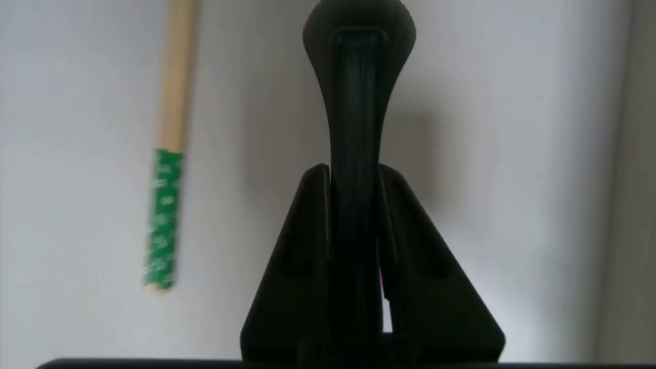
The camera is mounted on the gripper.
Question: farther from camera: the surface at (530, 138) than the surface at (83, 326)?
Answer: no

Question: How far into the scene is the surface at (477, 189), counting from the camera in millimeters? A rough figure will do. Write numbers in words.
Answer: one hundred seventy-eight millimetres

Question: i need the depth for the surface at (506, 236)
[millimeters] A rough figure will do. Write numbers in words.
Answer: one hundred seventy-nine millimetres

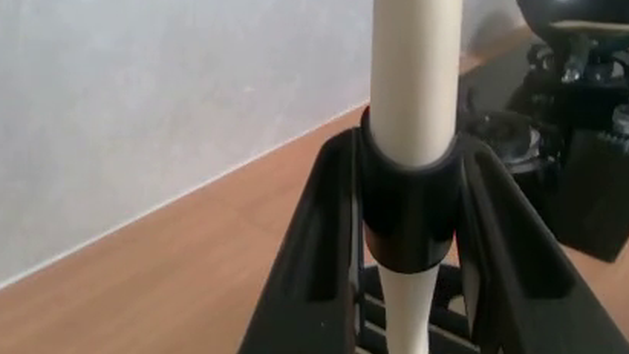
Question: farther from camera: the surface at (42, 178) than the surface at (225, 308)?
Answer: yes

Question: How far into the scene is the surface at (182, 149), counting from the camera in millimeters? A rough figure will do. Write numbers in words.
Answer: seven hundred nineteen millimetres

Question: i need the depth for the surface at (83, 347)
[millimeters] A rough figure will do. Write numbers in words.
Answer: four hundred eighty-eight millimetres

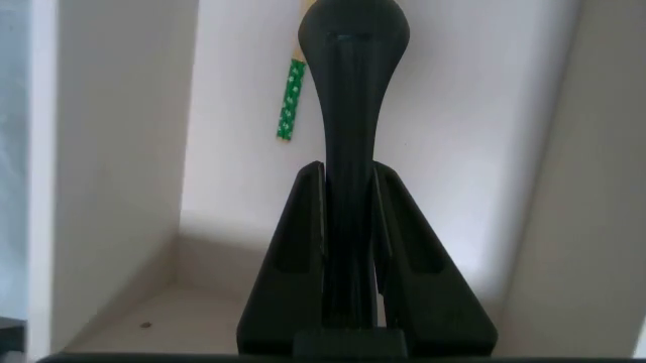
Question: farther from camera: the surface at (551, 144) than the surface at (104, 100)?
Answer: yes

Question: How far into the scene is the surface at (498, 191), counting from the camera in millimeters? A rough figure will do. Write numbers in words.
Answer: three hundred three millimetres

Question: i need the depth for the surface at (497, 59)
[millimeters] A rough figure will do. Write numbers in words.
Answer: two hundred eighty-seven millimetres

